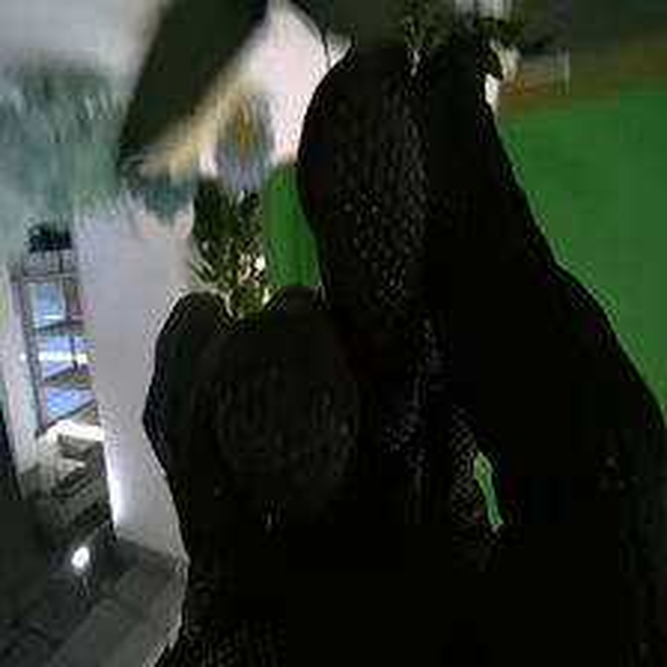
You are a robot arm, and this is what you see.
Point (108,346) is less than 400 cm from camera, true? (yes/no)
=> Yes.
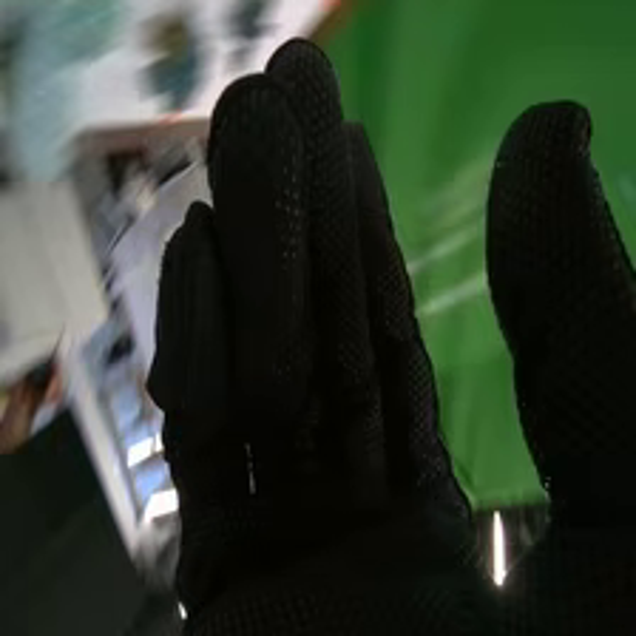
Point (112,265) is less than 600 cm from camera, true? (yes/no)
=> Yes.
